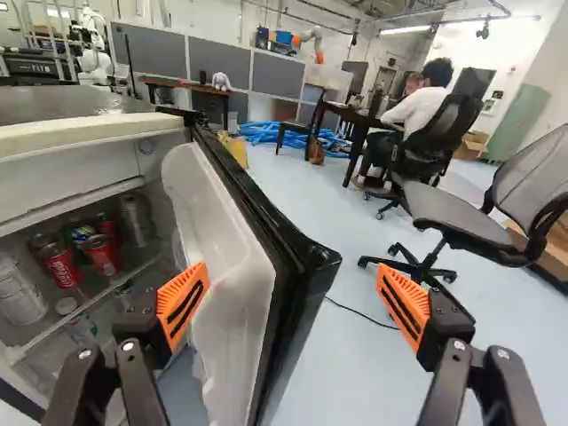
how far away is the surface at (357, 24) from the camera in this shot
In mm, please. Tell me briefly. Along the camera's viewing axis, the surface at (357, 24) is 6804 mm out.
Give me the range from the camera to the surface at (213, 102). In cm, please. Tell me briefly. The distance between the lens and the surface at (213, 102) is 296.2 cm.
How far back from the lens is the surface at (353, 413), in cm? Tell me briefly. The surface at (353, 413) sits 74.3 cm from the camera.
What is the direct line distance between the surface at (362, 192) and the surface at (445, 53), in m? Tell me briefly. distance from the surface at (362, 192) to the surface at (445, 53) is roughly 6.435 m
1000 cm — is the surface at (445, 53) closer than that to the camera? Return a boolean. true
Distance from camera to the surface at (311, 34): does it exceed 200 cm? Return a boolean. true
